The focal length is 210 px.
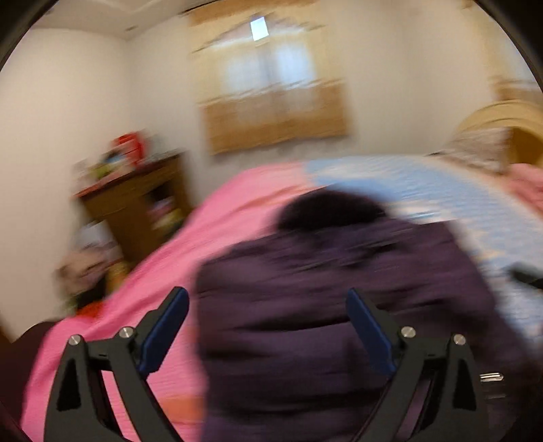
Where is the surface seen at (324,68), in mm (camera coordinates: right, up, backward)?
(583, 1556, -1496)

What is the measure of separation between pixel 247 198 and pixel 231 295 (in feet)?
1.468

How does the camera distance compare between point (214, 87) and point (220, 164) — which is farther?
point (220, 164)

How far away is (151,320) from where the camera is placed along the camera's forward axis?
7.7 centimetres

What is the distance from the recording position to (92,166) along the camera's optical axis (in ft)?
4.224

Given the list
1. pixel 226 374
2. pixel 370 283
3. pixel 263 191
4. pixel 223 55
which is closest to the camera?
pixel 226 374

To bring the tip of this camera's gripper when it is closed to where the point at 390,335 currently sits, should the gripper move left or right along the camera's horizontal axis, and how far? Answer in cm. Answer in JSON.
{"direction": "right", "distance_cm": 5.2}

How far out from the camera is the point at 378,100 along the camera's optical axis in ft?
5.244

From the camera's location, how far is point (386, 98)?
157.3cm

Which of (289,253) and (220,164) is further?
(220,164)

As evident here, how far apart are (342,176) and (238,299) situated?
71.8 cm

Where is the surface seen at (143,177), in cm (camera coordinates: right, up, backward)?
(-95.4, 41.1, -140.4)

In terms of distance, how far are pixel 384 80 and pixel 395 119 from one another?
0.452m

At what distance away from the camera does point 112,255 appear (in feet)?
4.102

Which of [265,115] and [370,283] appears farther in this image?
[265,115]

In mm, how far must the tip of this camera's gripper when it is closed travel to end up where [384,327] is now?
79

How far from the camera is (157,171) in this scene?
1589mm

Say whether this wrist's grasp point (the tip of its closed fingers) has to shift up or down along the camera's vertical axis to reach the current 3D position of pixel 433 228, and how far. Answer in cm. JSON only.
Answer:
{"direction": "up", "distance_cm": 3.8}

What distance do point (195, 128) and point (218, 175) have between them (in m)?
0.583

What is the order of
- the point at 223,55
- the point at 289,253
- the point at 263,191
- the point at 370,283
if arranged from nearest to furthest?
the point at 370,283
the point at 289,253
the point at 263,191
the point at 223,55

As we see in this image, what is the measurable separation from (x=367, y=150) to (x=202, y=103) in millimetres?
1765

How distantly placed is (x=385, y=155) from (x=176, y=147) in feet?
6.604

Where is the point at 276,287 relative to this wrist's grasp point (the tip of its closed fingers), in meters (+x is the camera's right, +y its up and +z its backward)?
(0.017, -0.044, -0.150)

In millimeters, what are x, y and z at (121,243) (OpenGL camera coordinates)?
(-1065, -100, -1281)

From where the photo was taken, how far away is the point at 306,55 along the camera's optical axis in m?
1.448

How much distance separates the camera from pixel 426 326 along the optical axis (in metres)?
0.158

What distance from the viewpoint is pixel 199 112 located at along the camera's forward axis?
5.985 ft
